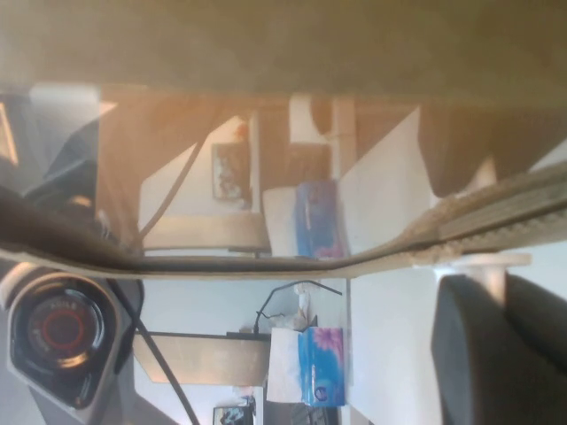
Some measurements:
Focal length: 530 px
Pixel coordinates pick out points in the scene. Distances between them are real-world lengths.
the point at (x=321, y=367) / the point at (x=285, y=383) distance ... 7.6 centimeters
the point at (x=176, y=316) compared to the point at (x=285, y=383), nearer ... the point at (x=285, y=383)
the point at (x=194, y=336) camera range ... 102.8 centimeters
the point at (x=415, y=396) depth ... 60.4 centimeters
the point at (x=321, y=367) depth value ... 93.1 centimeters
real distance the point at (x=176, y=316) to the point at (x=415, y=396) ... 213.4 centimeters
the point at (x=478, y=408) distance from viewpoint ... 6.9 centimeters
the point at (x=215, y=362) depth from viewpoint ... 115.7 centimeters
